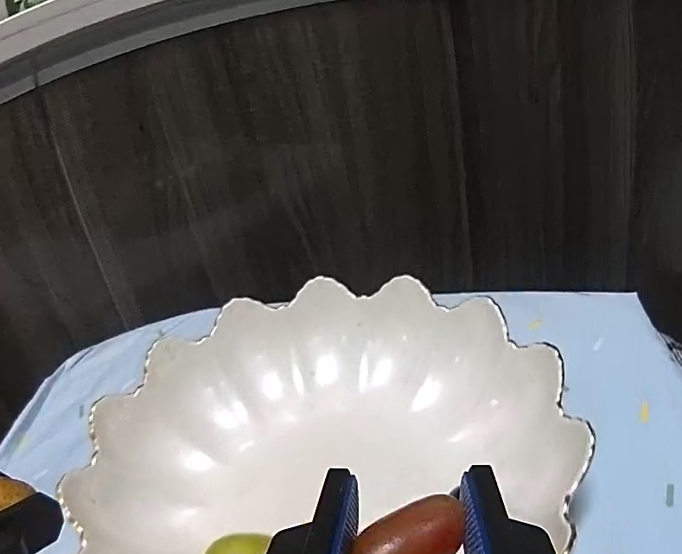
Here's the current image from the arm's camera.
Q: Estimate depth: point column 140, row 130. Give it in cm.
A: 49.0 centimetres.
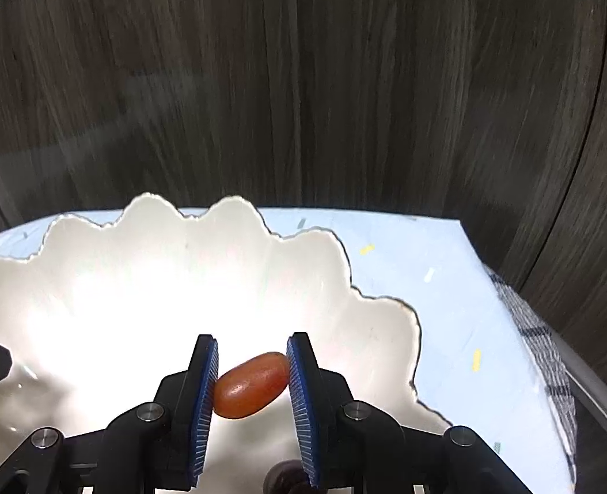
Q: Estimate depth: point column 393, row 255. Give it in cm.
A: 27.5 centimetres.
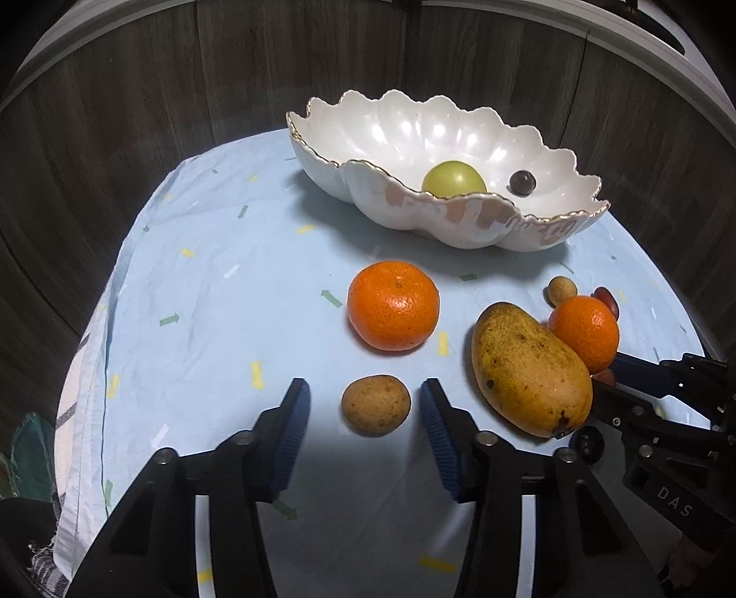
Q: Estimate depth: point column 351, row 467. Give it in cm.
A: 10.6 centimetres.
